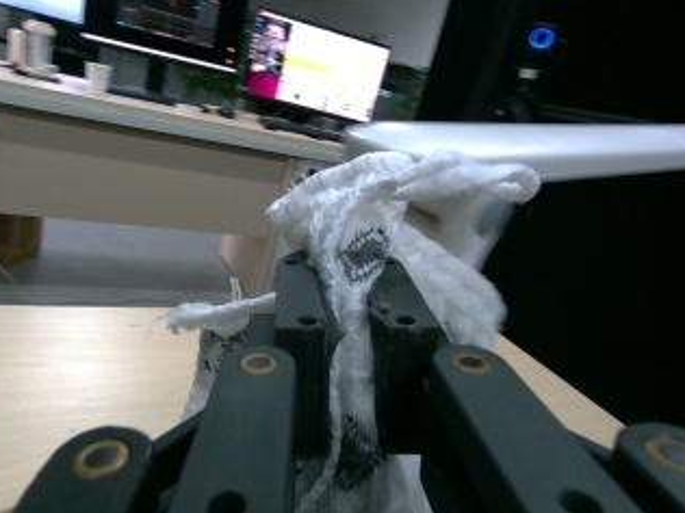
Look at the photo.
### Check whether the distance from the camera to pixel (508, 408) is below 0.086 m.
yes

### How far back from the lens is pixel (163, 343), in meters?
0.512 m.

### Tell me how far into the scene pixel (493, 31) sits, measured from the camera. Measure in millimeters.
The depth is 1543 mm.

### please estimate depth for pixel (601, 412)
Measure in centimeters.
Roughly 66.2 cm from the viewpoint.

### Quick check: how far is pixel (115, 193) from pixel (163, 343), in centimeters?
Approximately 123.6 cm.

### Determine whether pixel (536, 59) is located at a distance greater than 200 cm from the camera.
no

